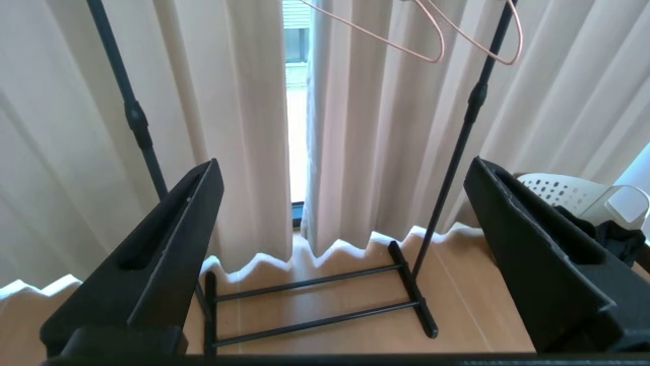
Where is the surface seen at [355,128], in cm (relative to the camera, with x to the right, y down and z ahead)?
(10.2, -16.6, 102.3)

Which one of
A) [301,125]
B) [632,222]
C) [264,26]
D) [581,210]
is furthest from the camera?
[581,210]

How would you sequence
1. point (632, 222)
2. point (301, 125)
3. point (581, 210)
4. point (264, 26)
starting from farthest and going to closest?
point (581, 210), point (632, 222), point (301, 125), point (264, 26)

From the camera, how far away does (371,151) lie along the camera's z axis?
41.23 inches

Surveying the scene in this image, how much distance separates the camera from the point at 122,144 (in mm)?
912

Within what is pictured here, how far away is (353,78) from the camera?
0.928 m

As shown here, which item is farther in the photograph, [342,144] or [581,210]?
[581,210]

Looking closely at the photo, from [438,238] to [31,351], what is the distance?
155.8cm

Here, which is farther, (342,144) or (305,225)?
(305,225)

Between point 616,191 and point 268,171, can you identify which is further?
point 616,191

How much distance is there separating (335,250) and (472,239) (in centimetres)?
62.5

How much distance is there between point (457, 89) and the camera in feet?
3.494

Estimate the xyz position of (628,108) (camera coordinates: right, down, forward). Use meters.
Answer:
(1.091, -0.265, 1.186)

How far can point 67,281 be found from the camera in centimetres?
126.5

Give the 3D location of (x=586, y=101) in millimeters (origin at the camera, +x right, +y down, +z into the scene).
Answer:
(893, -276, 1122)

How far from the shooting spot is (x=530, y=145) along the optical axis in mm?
1224

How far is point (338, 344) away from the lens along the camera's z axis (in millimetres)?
1131

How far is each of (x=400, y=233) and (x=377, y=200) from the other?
0.220 metres

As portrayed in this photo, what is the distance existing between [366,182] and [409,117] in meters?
0.256

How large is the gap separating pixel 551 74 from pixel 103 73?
123.8 centimetres

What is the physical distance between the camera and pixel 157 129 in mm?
892

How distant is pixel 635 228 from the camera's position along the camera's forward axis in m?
1.132

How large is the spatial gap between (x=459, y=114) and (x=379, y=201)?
1.420 ft
